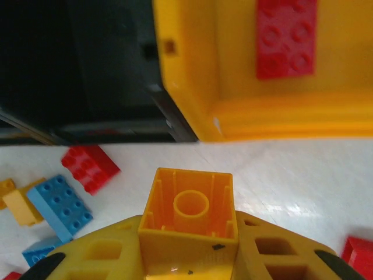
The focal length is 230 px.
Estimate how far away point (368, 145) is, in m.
0.150
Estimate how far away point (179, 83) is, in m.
0.099
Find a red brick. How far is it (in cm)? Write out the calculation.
Location: (286, 37)
Opposite edges: (257, 39), (315, 40)
Size in the image = sqrt((315 - 257)^2 + (40 - 39)^2) = 58 px
Actual size ≈ 3.2 cm
Distance from the camera = focal length * actual size / size in the image = 230 * 3.2 / 58 = 12.7 cm
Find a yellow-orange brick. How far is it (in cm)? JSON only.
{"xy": [189, 210], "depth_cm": 8.9}
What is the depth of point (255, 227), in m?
0.077
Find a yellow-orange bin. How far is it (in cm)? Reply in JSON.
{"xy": [186, 76], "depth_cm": 9.9}
